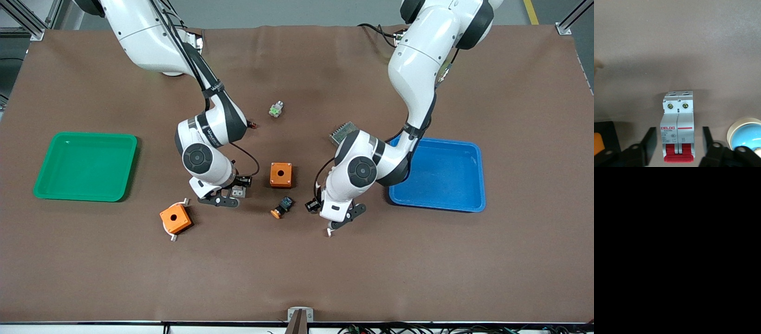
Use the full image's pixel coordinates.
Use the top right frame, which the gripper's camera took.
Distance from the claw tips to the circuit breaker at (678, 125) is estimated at three centimetres.
